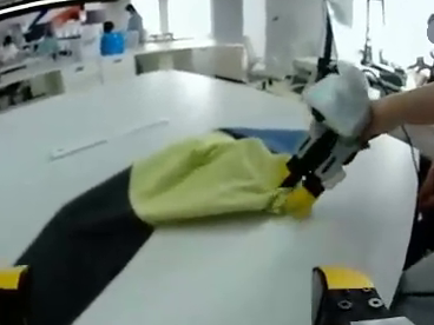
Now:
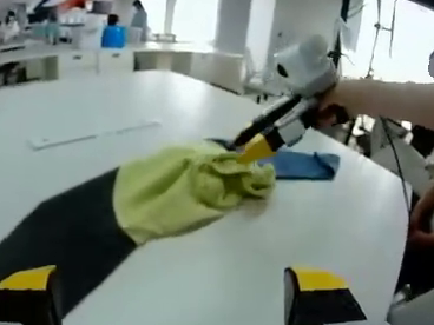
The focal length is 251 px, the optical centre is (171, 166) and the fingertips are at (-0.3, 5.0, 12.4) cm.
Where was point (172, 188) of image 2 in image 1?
[188, 179]
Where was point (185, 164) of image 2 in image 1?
[198, 155]
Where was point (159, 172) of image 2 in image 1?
[173, 165]
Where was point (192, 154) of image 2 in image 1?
[204, 145]
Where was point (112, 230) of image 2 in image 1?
[132, 224]
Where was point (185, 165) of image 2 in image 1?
[198, 156]
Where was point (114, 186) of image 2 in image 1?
[130, 183]
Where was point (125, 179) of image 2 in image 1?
[139, 175]
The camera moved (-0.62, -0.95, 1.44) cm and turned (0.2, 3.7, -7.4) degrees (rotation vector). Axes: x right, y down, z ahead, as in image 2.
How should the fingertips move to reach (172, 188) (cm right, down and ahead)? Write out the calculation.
In image 1: (188, 179)
Lens distortion: small
Corrected for the turn = (188, 179) rotated by (-0.2, -3.7, 7.4) degrees = (170, 181)
Disparity in y = 181 − 188 = -7 px, too small to triangulate
Estimated depth ≈ 33.8 cm
Right of the camera ≈ 0.2 cm
Down from the camera ≈ 3.1 cm
Offset = (right, down, depth) − fingertips = (0.2, 3.1, 33.8) − (-0.3, 5.0, 12.4) = (0.5, -1.9, 21.4) cm
Would closing now pinch that exact spot? no
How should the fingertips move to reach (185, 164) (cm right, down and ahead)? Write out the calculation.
In image 1: (198, 155)
Lens distortion: small
Corrected for the turn = (198, 155) rotated by (-0.2, -3.7, 7.4) degrees = (183, 158)
Disparity in y = 158 − 164 = -6 px, too small to triangulate
Estimated depth ≈ 36.4 cm
Right of the camera = (x − centre x) × depth / focal length = (185 − 171) × 36.4 / 251 = 2.0 cm
Down from the camera = (y − centre y) × depth / focal length = (164 − 166) × 36.4 / 251 = -0.3 cm
Offset = (right, down, depth) − fingertips = (2.0, -0.3, 36.4) − (-0.3, 5.0, 12.4) = (2.3, -5.3, 24.0) cm
Would closing now pinch that exact spot? no
